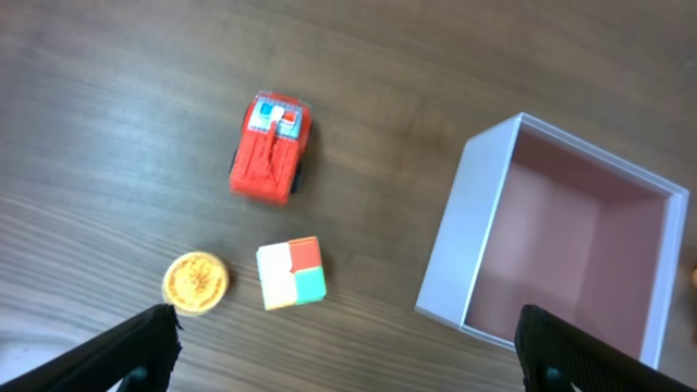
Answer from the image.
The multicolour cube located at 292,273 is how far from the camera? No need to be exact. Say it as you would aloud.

twenty-nine centimetres

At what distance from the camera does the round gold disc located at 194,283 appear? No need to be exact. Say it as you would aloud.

thirty centimetres

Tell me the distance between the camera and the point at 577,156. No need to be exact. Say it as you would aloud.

thirty-five centimetres

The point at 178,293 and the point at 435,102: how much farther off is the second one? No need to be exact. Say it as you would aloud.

ten centimetres

